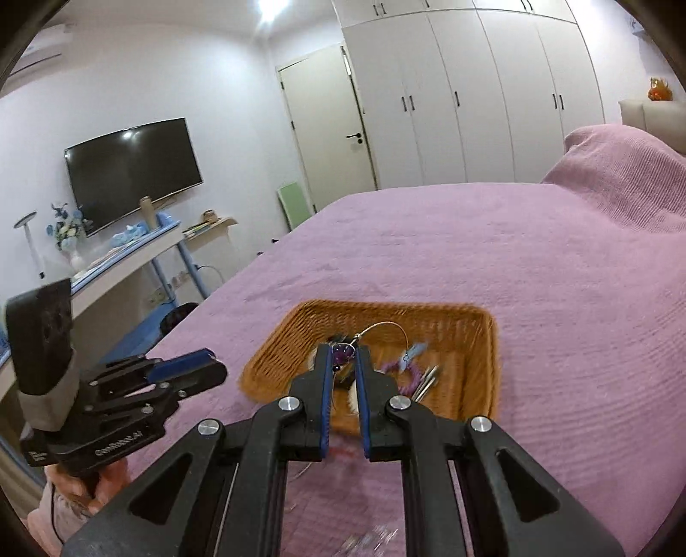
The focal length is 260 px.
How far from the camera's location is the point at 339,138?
249.1cm

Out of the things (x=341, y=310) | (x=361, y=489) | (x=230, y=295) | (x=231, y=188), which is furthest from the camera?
(x=231, y=188)

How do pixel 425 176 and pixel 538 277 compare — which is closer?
pixel 538 277

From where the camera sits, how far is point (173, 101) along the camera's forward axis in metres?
1.32

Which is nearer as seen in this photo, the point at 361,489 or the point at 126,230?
the point at 361,489

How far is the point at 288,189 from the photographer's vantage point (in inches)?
105.07

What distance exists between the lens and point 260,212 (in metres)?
2.33

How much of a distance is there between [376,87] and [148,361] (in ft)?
7.28

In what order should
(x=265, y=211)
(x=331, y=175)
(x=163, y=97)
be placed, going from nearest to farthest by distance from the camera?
1. (x=163, y=97)
2. (x=265, y=211)
3. (x=331, y=175)

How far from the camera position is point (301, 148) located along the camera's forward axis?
8.866ft

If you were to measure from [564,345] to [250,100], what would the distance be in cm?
285.9

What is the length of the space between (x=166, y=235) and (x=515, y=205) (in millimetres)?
1461

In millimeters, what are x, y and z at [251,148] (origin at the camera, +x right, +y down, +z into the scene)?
(-850, -1290, 2150)

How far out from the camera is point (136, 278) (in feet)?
4.22

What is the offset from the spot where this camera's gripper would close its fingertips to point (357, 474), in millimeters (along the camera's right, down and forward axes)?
(15, 158, 90)

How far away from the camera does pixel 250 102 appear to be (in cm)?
201.9

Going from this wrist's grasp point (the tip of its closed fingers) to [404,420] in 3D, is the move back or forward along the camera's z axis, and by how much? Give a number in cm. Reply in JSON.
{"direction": "back", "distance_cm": 5.9}

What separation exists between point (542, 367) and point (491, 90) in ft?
6.73

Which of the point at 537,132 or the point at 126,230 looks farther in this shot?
the point at 537,132

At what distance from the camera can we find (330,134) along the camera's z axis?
2.49 metres

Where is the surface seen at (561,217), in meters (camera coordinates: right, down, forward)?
(0.743, -0.230, 0.638)

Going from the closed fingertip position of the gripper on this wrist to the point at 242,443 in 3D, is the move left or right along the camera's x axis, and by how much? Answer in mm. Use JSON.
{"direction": "left", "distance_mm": 30}

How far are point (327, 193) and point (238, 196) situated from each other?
3.765 feet

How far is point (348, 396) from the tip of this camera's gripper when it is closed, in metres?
0.19

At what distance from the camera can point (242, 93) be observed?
74.87 inches

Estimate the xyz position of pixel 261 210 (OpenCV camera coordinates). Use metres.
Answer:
(-0.761, -0.708, 2.345)

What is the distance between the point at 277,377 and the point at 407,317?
0.635 ft
